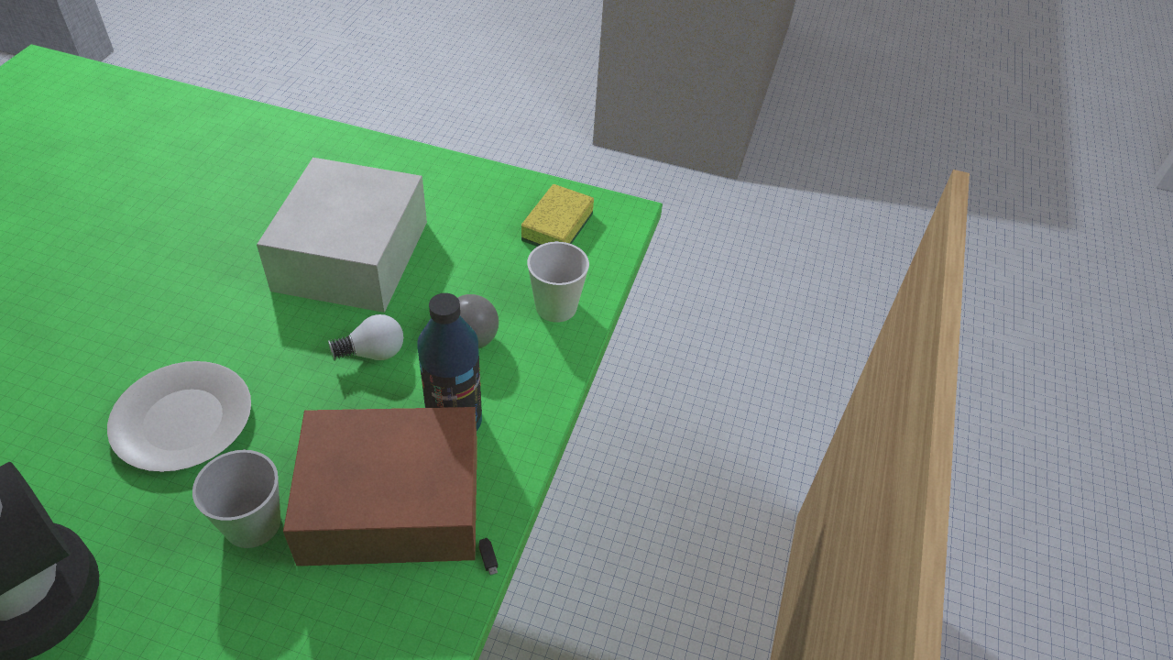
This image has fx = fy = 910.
At what distance from the camera does the box seen at <384, 487> appear?

Around 0.883 m

What's the camera depth reading for the plate seen at <179, 416>?

Around 1.004 m

the depth at the sponge seen at <557, 216>?

Around 1.220 m

